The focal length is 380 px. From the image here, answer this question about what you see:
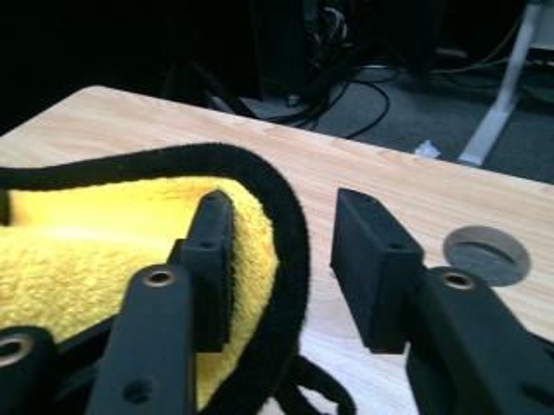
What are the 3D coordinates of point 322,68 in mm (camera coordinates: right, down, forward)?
(189, -582, 1581)

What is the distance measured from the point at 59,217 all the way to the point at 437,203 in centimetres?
25.0

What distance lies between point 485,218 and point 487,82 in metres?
1.52

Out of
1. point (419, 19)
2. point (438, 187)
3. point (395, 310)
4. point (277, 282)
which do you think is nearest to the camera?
point (395, 310)

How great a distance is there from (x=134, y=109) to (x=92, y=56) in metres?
0.87

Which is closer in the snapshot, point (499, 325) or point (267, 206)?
point (499, 325)

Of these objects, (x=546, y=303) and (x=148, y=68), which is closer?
(x=546, y=303)

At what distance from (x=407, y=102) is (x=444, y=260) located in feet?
4.59

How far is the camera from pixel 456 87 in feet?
5.06

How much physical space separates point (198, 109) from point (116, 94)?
0.15m

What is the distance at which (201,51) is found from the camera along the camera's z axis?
1437 millimetres

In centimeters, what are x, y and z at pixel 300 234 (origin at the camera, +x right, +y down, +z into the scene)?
(0.6, 0.7, 9.9)

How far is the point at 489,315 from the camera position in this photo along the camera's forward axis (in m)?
0.06

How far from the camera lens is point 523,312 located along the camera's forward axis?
22.0cm

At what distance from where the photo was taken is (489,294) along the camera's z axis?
0.226 ft

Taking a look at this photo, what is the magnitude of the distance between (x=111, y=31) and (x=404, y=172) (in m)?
1.21

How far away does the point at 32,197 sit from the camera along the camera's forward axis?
0.548 ft

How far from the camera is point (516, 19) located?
1415 mm

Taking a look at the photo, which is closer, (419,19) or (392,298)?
(392,298)

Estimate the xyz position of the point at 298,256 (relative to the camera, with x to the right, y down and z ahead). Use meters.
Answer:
(0.006, 0.014, 0.106)

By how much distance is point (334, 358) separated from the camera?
0.699ft

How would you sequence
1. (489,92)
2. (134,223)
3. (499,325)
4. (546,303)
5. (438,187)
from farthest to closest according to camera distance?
1. (489,92)
2. (438,187)
3. (546,303)
4. (134,223)
5. (499,325)

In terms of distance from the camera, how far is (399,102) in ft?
4.99
